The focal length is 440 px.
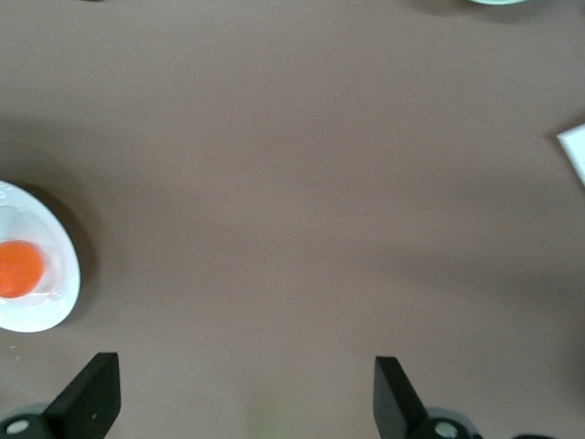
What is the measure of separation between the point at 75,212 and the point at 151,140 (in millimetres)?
154

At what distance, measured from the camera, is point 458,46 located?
42.1 centimetres

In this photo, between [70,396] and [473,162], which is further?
[473,162]

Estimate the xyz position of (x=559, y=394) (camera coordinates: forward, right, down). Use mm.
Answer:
(534, 321, 211)

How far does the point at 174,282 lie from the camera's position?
22.44 inches

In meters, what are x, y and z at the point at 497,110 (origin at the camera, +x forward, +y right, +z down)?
(0.435, 0.205, -0.109)

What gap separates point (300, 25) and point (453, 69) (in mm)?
159

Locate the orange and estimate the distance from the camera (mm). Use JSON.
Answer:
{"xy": [11, 270], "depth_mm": 538}

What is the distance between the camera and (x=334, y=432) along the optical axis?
612mm

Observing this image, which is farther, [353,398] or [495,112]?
[353,398]

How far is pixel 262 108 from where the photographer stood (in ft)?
1.550

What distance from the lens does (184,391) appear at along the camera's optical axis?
2.072 ft

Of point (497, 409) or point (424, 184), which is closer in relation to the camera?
point (424, 184)

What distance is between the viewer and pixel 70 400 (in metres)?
0.117

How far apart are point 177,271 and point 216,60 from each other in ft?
0.881

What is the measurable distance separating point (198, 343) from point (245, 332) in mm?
73

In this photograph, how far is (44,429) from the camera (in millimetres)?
107

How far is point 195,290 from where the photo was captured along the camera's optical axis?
0.568 m
